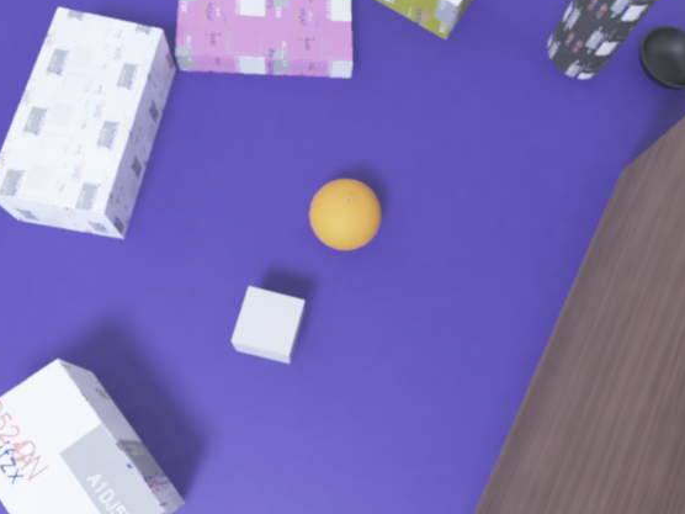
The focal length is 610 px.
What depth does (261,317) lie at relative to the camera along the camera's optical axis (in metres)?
0.51

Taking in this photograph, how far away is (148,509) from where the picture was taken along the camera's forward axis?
0.44 meters

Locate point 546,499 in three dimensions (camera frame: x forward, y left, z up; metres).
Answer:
(0.394, -0.134, -0.160)

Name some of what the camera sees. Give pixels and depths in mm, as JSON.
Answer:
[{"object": "book", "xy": [264, 17], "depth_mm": 627}, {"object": "box", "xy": [69, 471], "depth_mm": 442}]

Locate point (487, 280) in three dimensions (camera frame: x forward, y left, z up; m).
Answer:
(0.587, -0.141, -0.023)

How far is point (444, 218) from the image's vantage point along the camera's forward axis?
0.60 metres

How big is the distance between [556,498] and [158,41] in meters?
0.50

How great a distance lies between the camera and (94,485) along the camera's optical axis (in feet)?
1.44

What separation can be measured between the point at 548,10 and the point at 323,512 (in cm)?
58.7

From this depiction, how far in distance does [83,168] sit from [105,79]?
0.279 feet

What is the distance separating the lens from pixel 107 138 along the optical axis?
536mm

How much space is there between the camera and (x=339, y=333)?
0.56 metres

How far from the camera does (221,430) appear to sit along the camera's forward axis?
0.53m

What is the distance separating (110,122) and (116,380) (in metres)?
0.22

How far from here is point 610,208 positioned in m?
0.60
